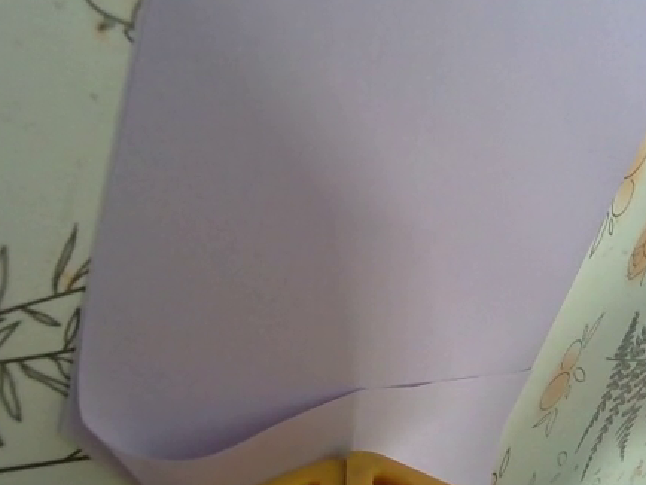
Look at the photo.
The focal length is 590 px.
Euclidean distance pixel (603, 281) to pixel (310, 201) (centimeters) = 9.9
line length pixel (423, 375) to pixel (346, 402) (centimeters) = 1.8
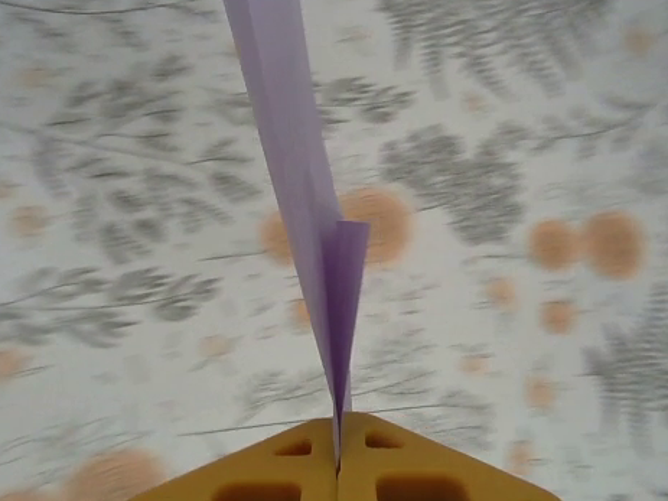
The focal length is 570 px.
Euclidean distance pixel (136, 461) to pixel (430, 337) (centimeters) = 15.2
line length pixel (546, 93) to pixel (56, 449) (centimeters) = 31.3
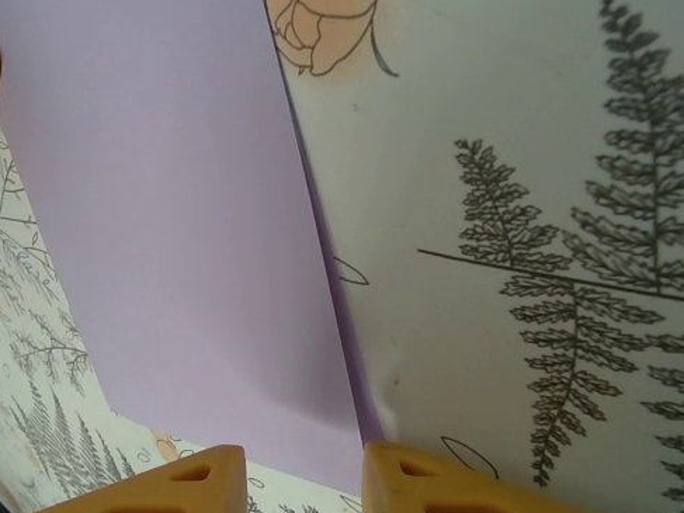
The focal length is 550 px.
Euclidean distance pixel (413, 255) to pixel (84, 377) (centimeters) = 14.6
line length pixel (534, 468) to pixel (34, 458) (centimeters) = 29.3
